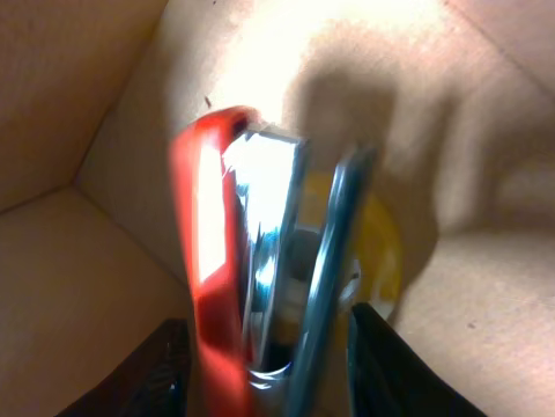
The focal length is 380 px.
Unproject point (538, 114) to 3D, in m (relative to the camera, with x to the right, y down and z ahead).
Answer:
(0.065, -0.024, 0.097)

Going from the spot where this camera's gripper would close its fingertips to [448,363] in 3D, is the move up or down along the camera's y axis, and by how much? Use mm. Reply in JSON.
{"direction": "down", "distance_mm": 18}

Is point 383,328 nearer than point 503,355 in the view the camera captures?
Yes

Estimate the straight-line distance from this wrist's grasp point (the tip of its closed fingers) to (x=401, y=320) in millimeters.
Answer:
58

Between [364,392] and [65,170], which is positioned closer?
[364,392]

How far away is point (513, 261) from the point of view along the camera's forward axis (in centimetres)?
11.2

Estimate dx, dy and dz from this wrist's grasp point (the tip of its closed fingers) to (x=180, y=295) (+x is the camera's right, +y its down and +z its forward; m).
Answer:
(-0.034, 0.001, 0.055)

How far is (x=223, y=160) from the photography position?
3.08 inches

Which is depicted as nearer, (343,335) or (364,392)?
(364,392)

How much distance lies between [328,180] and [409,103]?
0.031m

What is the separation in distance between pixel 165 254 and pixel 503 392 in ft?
0.423

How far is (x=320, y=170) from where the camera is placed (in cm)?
11.6

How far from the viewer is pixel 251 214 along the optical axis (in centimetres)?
8.0

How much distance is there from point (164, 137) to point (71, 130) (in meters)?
0.030

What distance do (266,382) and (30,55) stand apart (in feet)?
0.313

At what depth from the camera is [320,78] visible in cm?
10.8

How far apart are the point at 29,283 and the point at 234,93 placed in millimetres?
88

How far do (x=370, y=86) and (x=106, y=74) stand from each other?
8.0 centimetres

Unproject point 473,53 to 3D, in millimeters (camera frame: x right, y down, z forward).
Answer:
(49, -39, 96)

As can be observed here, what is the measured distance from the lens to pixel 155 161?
0.133 meters

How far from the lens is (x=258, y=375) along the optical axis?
8.9cm

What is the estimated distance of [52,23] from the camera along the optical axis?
0.272 ft

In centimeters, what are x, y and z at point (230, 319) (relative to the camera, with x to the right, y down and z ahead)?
(-1.1, 2.5, 8.4)

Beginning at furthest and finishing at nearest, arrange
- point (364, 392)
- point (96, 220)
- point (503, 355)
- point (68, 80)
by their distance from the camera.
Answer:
point (96, 220), point (503, 355), point (68, 80), point (364, 392)

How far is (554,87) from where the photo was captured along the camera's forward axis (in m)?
0.092

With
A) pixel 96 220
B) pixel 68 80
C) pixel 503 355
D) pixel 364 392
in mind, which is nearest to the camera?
pixel 364 392

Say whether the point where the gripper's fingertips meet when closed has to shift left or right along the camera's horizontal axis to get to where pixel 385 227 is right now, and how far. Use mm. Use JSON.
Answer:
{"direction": "right", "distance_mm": 38}
